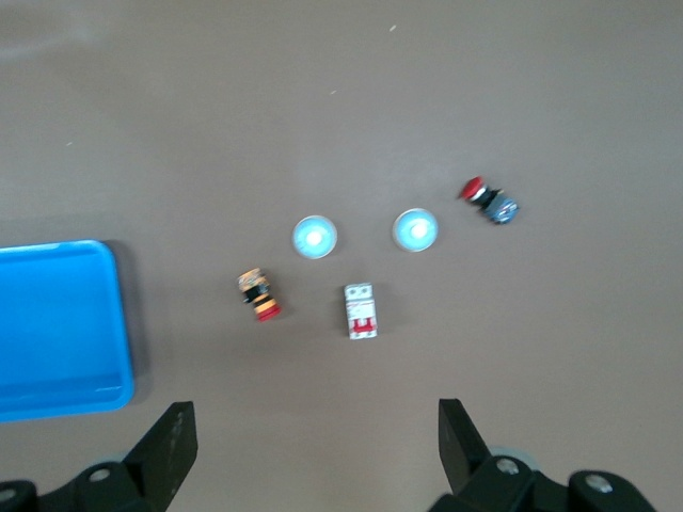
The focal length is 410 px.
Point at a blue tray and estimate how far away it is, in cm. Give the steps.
Position in the image: (65, 357)
Edge pixels: (51, 244), (68, 413)
Size in the image = sqrt((68 - 51)**2 + (413 - 244)**2) = 170 px
Real size ~ 25.7 cm
Distance = focal length * real size / size in the image = 410 * 25.7 / 170 = 62.0 cm
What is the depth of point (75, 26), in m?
0.600
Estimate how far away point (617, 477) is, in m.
0.097
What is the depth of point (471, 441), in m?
0.118
